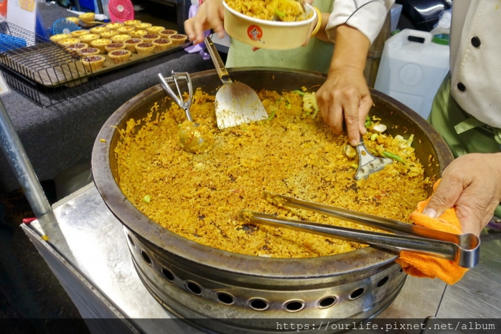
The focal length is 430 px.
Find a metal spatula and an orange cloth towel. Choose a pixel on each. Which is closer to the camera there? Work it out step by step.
Metal spatula: at (234, 97), depth ≈ 104.4 cm
Orange cloth towel: at (430, 262), depth ≈ 57.2 cm
Compare the depths: 57.2 < 104.4
Closer: orange cloth towel
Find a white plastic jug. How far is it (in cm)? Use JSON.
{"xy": [413, 69], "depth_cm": 137.1}
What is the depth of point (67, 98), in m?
1.337
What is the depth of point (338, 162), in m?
0.949
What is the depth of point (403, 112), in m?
0.927
